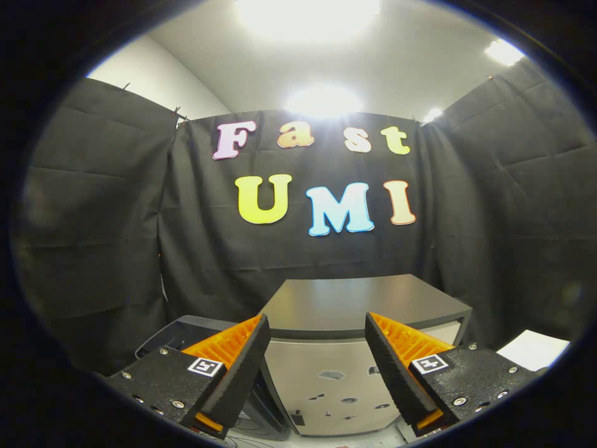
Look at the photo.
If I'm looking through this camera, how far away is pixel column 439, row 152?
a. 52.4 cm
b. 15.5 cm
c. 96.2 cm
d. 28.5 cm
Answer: c.
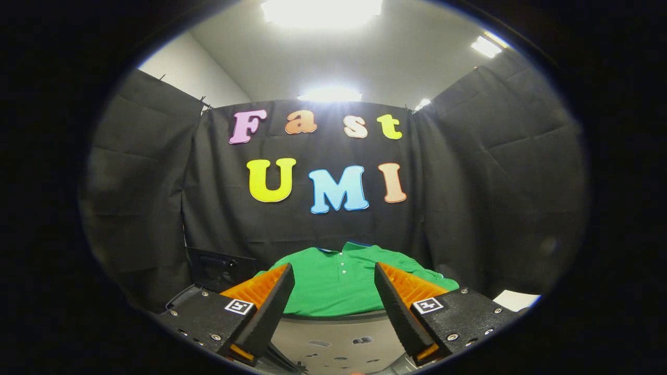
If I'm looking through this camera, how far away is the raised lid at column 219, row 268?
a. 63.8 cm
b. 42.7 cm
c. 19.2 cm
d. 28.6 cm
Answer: b.
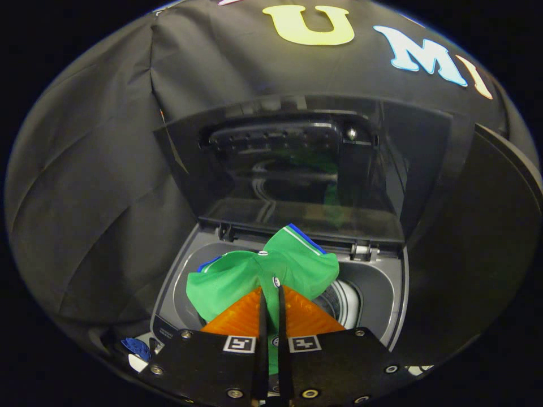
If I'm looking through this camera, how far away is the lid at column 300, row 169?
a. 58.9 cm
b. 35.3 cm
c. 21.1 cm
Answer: c.
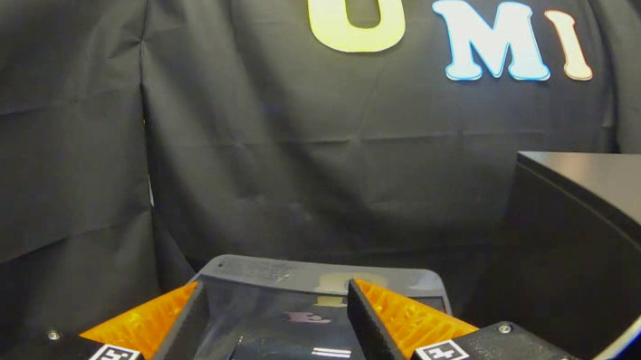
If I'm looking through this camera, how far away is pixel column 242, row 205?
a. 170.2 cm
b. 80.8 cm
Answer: b.
